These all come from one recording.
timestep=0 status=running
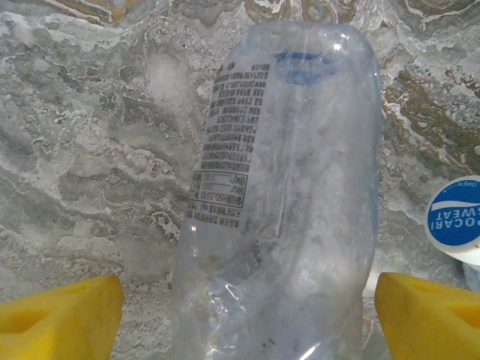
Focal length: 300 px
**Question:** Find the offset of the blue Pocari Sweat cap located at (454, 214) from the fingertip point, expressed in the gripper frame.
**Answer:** right by 2.9 inches, up by 0.6 inches and forward by 0.8 inches

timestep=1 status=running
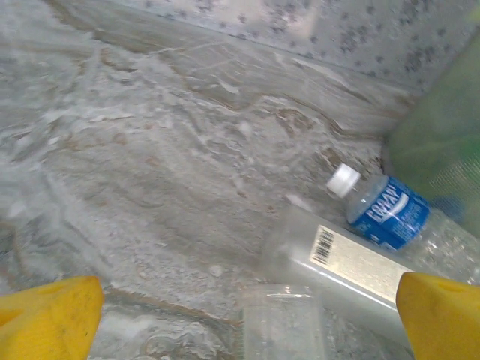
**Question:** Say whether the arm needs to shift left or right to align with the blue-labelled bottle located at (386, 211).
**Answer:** right

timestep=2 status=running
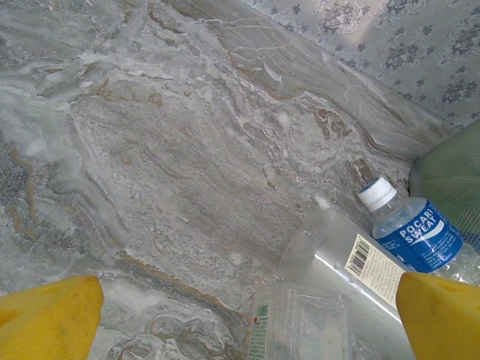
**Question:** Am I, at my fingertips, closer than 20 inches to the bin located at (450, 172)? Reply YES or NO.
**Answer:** YES

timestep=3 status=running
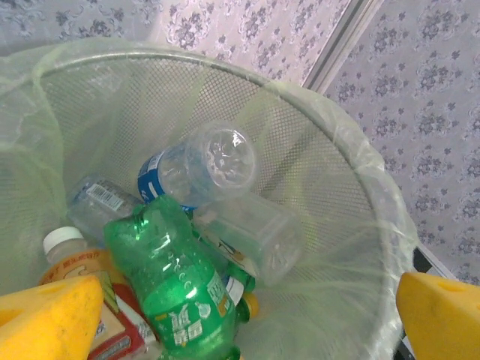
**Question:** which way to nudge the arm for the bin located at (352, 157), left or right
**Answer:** right

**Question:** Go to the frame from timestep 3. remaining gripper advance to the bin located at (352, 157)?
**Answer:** around 5.6 inches

